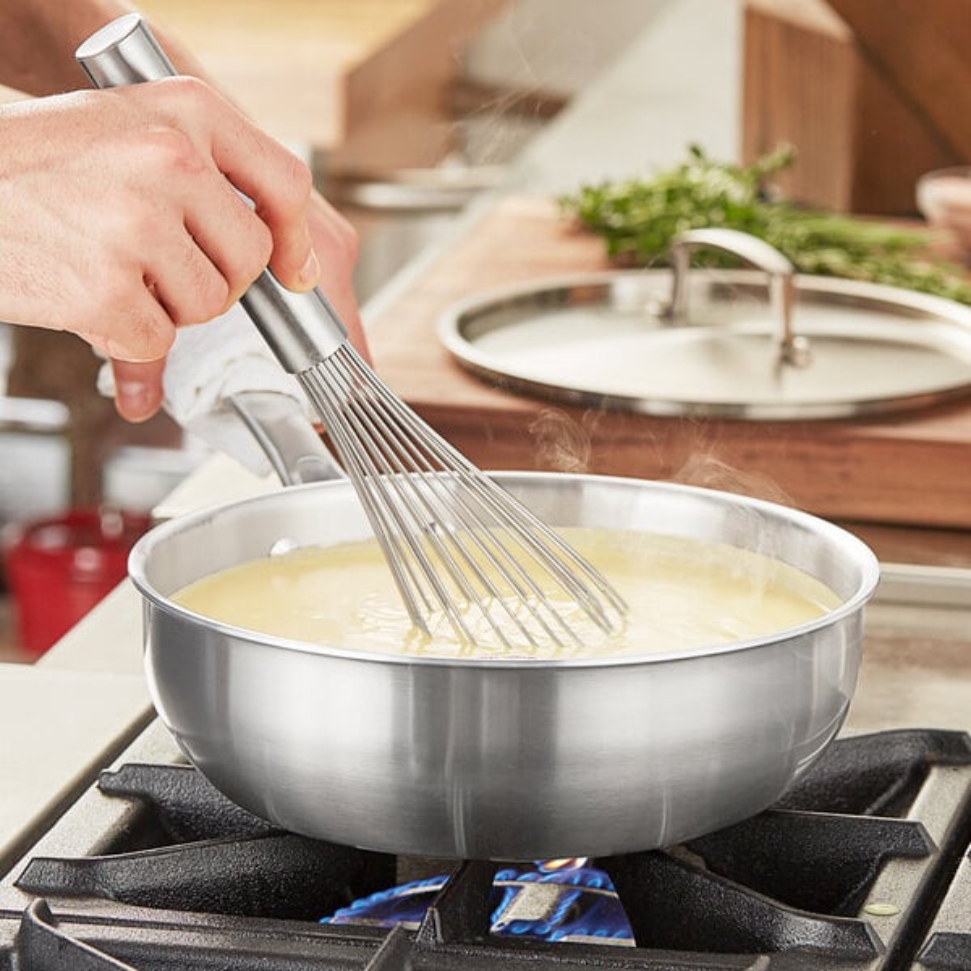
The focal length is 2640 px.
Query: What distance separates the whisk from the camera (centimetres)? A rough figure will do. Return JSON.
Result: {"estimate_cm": 93}
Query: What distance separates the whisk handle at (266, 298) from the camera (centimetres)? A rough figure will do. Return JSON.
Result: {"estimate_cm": 88}
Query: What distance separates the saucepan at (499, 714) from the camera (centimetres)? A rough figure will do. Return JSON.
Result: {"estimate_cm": 80}
